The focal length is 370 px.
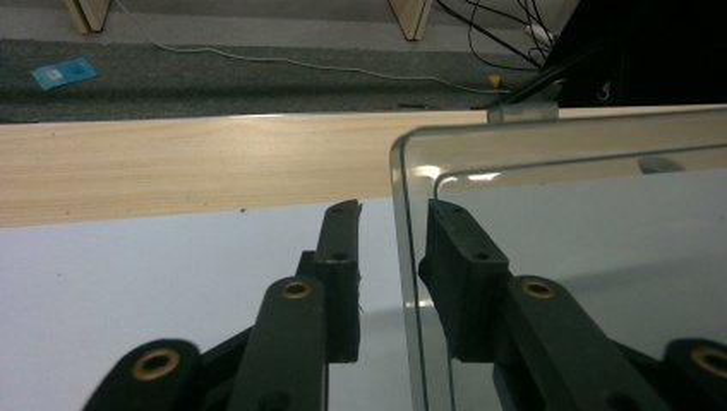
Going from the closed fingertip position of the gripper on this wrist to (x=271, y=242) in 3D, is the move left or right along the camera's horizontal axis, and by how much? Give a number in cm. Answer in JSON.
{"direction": "left", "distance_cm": 7.5}

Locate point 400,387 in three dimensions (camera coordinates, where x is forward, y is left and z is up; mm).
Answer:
(187, -19, -92)

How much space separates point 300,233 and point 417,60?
1368 mm

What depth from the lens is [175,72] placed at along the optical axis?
1.285m

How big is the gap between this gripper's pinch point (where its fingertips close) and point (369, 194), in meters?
0.169

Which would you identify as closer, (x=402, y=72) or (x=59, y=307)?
(x=59, y=307)

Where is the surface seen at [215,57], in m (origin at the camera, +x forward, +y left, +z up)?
(1.361, 0.545, 0.546)

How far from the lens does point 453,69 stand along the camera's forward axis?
1.453 metres

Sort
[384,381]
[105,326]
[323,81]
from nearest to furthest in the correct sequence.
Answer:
[384,381], [105,326], [323,81]

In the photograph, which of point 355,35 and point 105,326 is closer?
point 105,326

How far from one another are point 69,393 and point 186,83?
126.4 centimetres

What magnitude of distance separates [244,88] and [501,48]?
3.360 feet

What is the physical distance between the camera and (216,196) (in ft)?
1.022

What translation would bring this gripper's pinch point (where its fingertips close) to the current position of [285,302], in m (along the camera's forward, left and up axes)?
(-0.046, 0.024, -0.010)

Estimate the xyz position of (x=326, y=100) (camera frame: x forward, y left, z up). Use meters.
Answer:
(1.367, 0.136, 0.388)

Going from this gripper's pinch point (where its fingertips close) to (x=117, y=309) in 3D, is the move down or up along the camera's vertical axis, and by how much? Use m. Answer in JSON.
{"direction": "down", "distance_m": 0.070}

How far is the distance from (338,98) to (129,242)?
3.781 ft

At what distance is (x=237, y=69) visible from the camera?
54.26 inches

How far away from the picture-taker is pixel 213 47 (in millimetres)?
1366

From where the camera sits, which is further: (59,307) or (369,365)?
(59,307)

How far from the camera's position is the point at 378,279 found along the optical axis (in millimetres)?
223

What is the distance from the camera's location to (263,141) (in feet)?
1.052

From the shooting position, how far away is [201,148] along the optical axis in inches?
12.92

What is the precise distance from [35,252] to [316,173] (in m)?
0.255

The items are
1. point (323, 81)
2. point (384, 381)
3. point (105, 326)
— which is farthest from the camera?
point (323, 81)

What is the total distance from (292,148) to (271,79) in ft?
3.864

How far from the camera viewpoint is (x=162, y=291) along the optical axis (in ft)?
0.893
